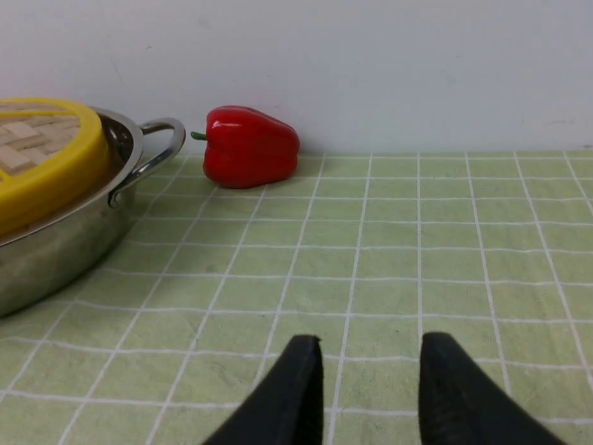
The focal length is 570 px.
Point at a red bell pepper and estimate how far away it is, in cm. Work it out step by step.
Location: (251, 146)
Opposite edges: (206, 145), (298, 151)
Size in the image = sqrt((298 - 206)^2 + (151 - 145)^2) = 92 px
Actual size ≈ 8.4 cm
Distance from the camera = focal length * actual size / size in the image = 570 * 8.4 / 92 = 52.0 cm
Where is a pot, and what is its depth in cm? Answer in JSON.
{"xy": [28, 267], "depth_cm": 33.7}
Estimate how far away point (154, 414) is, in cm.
28.6
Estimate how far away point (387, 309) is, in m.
0.347
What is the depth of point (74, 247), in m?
0.351
